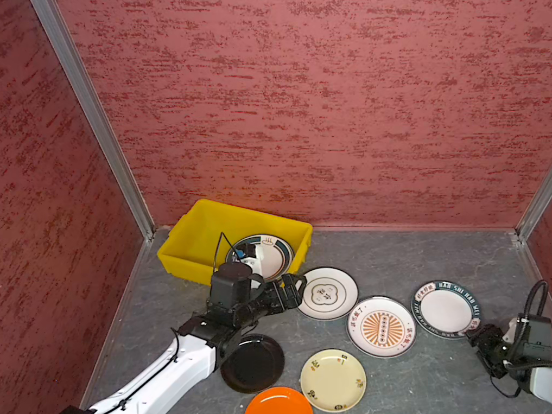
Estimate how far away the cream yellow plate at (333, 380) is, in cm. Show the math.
Real span ≈ 14.9 cm
Edge pixels: (333, 348), (333, 412)
Apparent span = 412 − 348 = 64 px
Focal length ≈ 390 px
Distance from the camera = focal length × real span / apparent span = 390 × 14.9 / 64 = 90.8 cm
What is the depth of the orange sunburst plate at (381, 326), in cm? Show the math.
Real span ≈ 17.9 cm
Edge pixels: (346, 326), (416, 326)
Apparent span = 416 − 346 = 70 px
Distance from the camera = focal length × real span / apparent span = 390 × 17.9 / 70 = 99.7 cm
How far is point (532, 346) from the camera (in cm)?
73.8
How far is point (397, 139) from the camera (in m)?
1.035
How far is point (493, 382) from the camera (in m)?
0.807
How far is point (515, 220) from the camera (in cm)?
127.5
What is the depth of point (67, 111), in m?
0.893
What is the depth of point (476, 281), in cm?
113.4
